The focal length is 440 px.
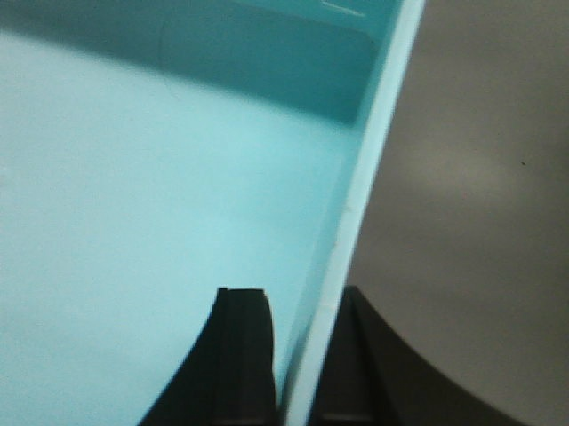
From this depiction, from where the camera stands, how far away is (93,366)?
18.8 cm

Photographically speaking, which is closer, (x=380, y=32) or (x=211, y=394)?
(x=211, y=394)

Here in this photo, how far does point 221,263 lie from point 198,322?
0.028 metres

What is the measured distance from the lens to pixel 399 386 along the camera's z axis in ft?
0.240

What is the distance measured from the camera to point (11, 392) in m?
0.188

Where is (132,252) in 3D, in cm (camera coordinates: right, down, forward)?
(-6.5, 2.3, 19.1)

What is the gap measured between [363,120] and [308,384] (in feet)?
0.360

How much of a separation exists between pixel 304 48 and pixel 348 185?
0.274ft

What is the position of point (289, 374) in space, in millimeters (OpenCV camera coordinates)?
(1, 40, 99)

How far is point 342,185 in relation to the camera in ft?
0.632

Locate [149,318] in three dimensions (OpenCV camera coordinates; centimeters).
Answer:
(-5.8, 5.2, 19.0)

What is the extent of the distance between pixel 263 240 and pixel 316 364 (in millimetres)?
104

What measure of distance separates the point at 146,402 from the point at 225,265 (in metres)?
0.068

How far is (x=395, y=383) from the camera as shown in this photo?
0.074m

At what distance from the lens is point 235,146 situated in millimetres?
195

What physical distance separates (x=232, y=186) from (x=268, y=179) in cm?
1.6

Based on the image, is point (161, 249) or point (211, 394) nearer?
point (211, 394)

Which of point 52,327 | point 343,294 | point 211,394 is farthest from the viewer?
point 52,327

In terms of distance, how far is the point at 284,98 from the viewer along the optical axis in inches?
7.82

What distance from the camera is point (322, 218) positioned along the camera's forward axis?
0.202m

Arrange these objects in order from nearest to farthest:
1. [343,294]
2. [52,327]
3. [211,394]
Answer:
1. [211,394]
2. [343,294]
3. [52,327]

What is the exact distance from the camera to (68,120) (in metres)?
0.202
